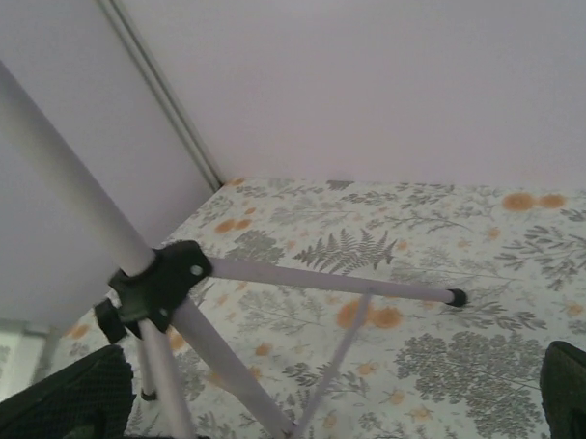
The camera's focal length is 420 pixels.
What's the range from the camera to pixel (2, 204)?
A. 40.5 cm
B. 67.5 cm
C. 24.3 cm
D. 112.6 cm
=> B
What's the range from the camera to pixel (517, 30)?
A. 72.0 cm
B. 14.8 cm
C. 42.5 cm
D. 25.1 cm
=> C
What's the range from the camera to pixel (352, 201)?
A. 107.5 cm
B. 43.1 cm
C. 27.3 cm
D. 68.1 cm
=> D
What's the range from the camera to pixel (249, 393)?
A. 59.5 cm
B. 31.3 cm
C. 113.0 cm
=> B
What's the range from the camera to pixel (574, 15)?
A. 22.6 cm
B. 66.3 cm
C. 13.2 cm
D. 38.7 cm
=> D
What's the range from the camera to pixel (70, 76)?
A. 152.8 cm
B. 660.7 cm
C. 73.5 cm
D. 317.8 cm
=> C
